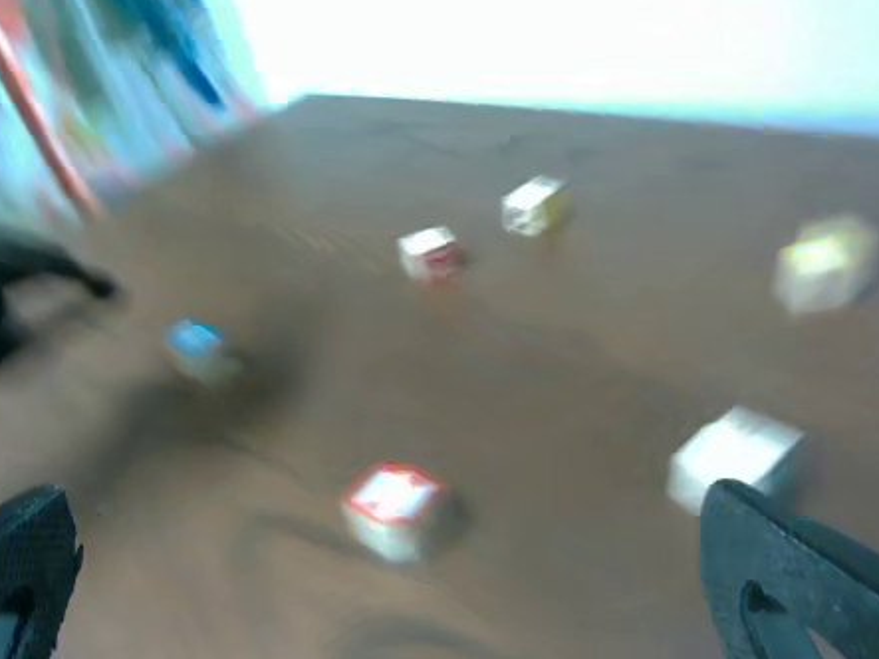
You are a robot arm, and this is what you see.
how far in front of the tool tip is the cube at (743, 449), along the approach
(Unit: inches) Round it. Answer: Around 6 in.
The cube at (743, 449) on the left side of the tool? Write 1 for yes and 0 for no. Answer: 0
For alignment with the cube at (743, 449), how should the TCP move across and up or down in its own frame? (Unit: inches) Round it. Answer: Right: 6 in and down: 4 in.
